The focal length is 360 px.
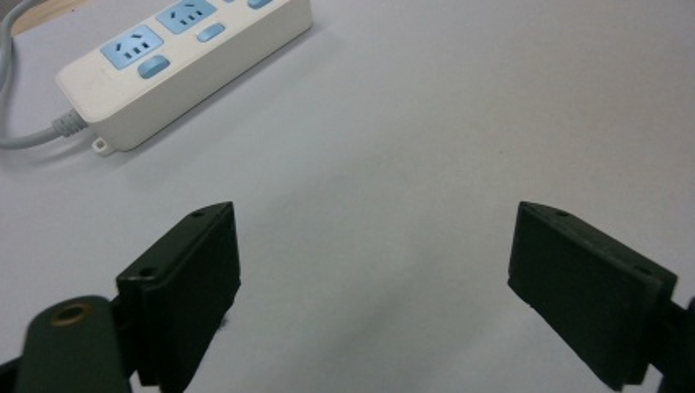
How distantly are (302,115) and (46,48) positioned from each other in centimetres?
24.7

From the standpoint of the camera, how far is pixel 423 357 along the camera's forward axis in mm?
145

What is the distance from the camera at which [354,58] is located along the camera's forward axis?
0.243m

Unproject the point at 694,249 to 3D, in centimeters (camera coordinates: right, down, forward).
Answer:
(15.1, 2.3, 15.4)

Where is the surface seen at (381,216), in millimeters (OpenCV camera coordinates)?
(17, 10, 180)

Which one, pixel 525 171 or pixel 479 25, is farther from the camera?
pixel 479 25

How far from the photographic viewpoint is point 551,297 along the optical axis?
0.084 meters

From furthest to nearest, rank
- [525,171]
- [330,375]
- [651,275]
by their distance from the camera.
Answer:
[525,171], [330,375], [651,275]

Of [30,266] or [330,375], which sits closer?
[330,375]

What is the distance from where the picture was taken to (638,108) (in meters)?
0.196

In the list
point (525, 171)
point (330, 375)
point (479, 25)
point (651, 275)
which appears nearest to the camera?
point (651, 275)

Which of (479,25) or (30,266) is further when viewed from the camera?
(479,25)

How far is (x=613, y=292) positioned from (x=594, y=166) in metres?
0.139

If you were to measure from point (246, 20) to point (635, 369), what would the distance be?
0.250 m

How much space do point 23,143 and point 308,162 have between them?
177 millimetres

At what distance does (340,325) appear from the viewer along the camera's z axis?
0.510 feet

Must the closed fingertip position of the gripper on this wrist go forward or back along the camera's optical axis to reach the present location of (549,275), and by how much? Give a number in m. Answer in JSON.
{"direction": "back", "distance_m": 0.030}

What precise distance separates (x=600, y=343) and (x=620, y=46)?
0.229m

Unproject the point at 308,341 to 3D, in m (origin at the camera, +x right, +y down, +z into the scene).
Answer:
(-0.017, 0.062, 0.153)

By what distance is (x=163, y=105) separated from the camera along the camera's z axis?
218mm

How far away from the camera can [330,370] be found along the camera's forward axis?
146 millimetres

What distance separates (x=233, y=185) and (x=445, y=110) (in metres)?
0.130

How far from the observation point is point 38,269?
0.188 meters

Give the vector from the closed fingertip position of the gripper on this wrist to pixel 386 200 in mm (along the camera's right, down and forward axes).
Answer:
(10, -6, 71)

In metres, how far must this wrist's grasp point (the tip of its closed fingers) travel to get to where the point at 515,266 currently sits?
0.041

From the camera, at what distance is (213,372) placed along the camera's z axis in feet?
0.496

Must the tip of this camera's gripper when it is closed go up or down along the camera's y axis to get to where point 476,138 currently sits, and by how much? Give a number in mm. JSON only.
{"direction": "up", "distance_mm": 40}
